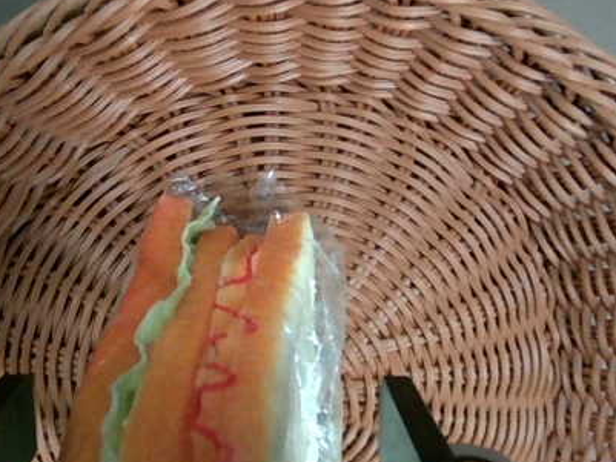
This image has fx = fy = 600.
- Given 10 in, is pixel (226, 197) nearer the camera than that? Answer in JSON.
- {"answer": true}
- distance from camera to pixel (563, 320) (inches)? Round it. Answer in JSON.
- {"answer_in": 9}
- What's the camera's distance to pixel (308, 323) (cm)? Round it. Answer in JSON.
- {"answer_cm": 16}
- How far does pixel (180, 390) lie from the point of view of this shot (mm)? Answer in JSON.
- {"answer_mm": 127}
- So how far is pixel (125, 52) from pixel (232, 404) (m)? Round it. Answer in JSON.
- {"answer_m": 0.11}
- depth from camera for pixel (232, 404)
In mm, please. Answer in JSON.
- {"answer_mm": 124}
